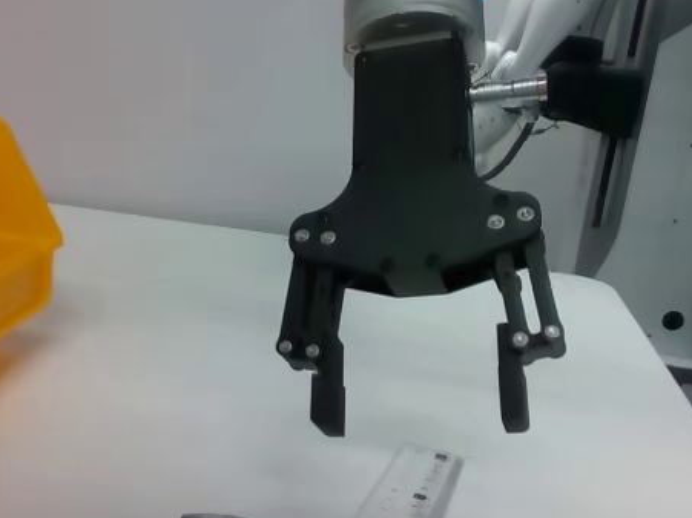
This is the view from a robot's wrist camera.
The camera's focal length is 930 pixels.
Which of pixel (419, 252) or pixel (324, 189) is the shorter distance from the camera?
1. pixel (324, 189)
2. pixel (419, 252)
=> 2.
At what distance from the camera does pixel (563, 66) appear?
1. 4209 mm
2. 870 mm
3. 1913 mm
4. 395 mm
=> 3.
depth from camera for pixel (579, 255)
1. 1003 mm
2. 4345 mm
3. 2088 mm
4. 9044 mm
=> 3.
